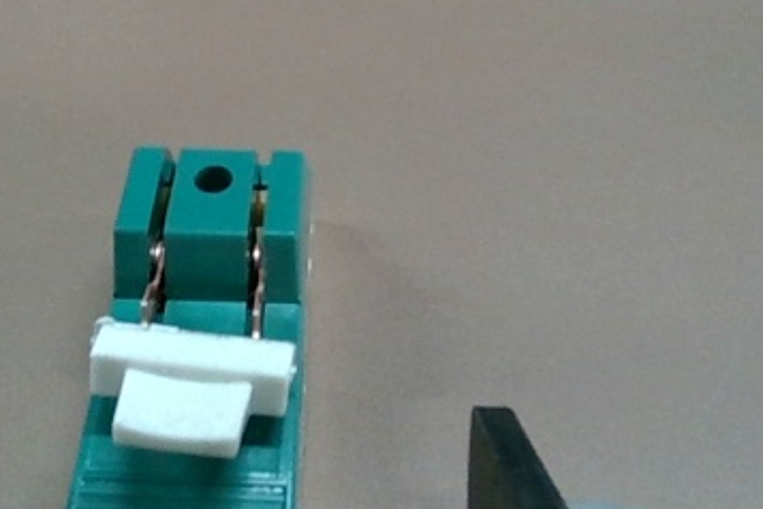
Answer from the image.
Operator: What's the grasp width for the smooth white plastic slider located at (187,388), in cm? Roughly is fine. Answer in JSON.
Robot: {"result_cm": 2}
